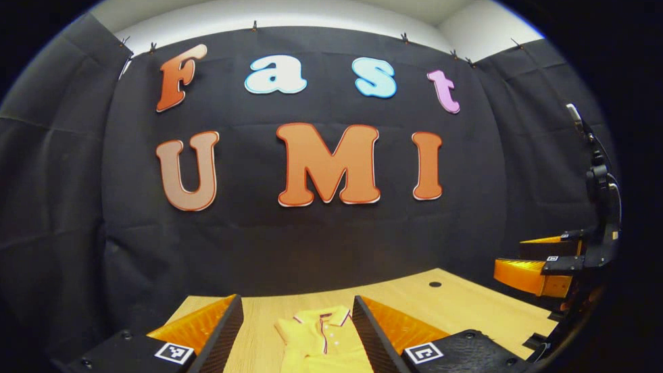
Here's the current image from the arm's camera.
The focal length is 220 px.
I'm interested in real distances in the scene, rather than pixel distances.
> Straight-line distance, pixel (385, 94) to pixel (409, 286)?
It comes to 35.2 inches.
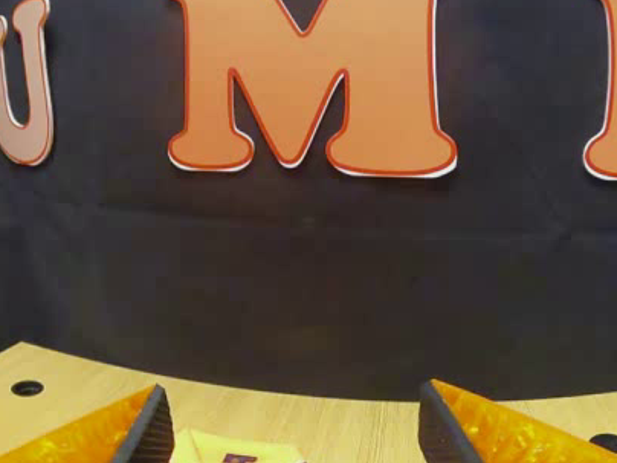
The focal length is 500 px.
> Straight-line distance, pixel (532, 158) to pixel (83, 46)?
It comes to 23.6 inches.
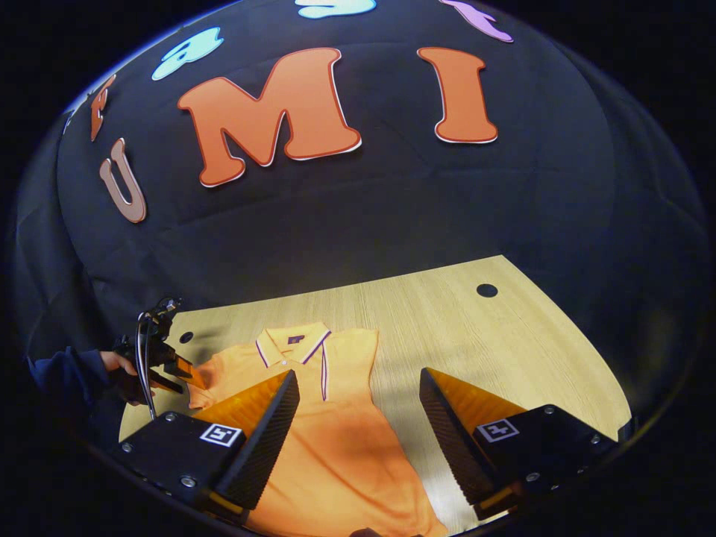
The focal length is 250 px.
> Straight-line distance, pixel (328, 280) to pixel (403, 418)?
It comes to 16.6 inches.
